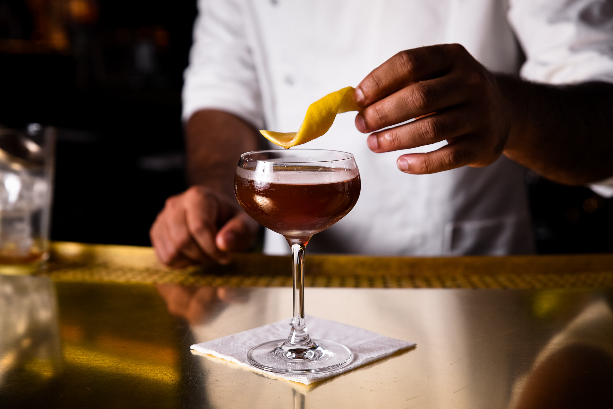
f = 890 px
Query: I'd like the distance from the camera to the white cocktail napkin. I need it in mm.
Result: approximately 706 mm
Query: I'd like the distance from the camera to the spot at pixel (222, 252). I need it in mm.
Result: approximately 881 mm
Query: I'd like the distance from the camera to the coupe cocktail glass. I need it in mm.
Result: approximately 646 mm
